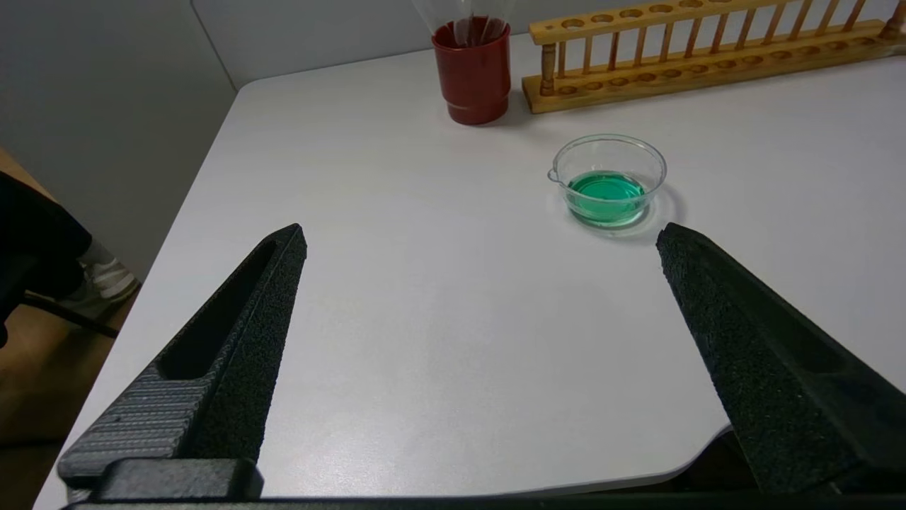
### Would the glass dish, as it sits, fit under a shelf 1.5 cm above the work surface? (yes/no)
No.

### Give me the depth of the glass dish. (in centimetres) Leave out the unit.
40.4

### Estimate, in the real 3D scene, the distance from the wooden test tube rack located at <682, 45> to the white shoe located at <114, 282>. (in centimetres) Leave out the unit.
161.2

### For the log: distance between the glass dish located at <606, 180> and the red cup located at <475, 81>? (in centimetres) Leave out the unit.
17.3

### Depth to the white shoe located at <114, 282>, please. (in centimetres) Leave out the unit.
140.5

